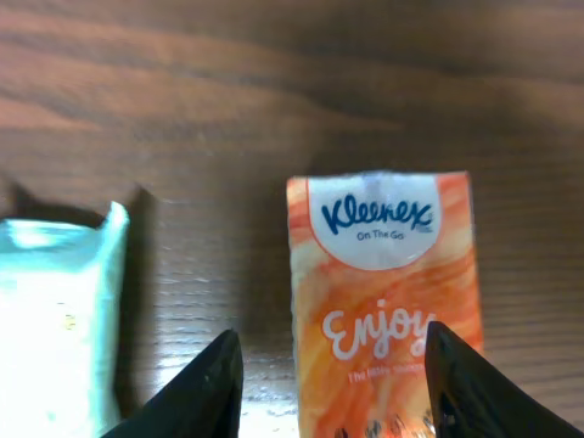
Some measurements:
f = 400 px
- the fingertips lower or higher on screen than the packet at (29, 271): lower
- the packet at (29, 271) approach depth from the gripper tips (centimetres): 1.2
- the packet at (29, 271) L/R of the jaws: left
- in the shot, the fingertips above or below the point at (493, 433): above
